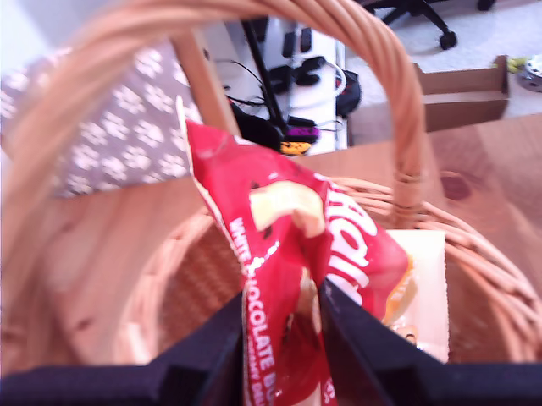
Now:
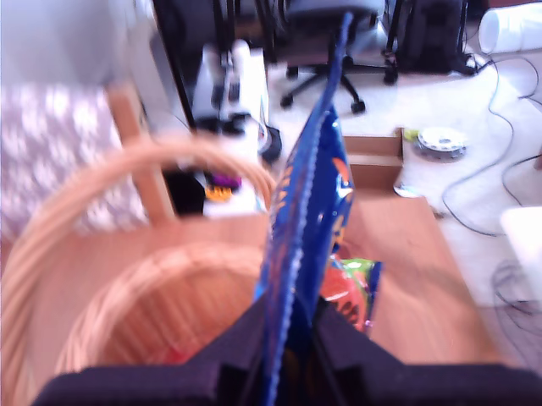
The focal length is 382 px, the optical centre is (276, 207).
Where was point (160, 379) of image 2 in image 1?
on the gripper
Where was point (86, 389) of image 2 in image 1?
on the gripper
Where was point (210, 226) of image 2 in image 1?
hidden
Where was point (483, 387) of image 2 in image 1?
on the gripper
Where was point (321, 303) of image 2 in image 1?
on the gripper
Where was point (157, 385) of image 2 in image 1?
on the gripper
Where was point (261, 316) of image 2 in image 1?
on the gripper
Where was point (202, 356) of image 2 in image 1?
on the gripper
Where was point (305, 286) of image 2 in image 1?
on the gripper
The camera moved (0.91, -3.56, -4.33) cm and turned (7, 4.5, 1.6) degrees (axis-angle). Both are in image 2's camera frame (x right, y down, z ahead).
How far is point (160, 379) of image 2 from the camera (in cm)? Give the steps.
Match in image 1: it moves with the camera, so can't triangulate
Estimated depth ≈ 5.6 cm
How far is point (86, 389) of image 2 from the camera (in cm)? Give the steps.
Match in image 1: it moves with the camera, so can't triangulate
Estimated depth ≈ 5.4 cm
